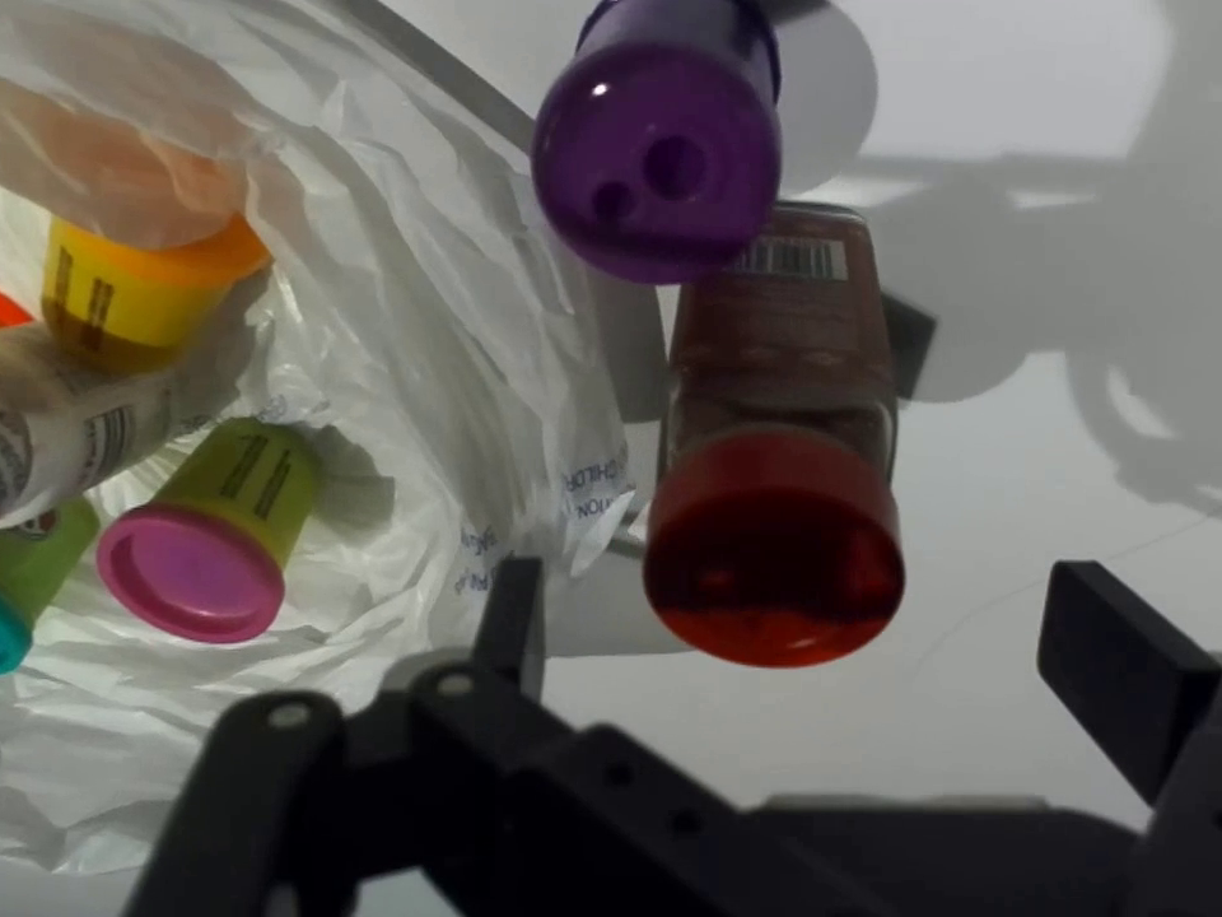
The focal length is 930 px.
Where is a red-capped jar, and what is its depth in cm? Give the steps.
Location: (773, 539)
Opposite edges: (665, 436), (895, 436)
Span in the image = 895 - 665 = 230 px
Actual span ~ 4.2 cm
Depth = focal length * actual span / span in the image = 930 * 4.2 / 230 = 17.0 cm
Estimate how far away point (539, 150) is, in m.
0.165
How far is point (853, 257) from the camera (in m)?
0.204
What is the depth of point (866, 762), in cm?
37.2
